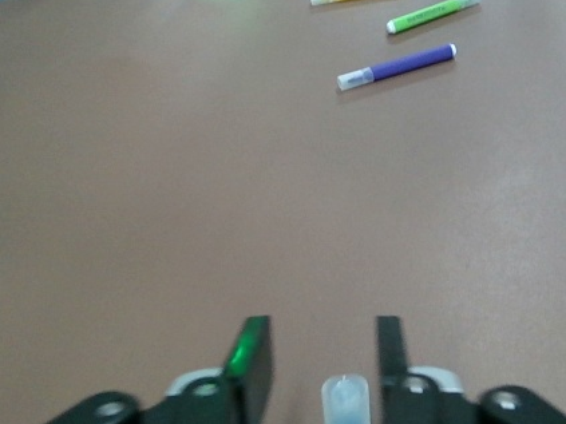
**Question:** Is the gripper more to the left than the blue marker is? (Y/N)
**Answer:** Y

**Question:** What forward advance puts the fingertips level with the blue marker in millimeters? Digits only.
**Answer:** 386

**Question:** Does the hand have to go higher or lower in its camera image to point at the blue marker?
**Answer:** up

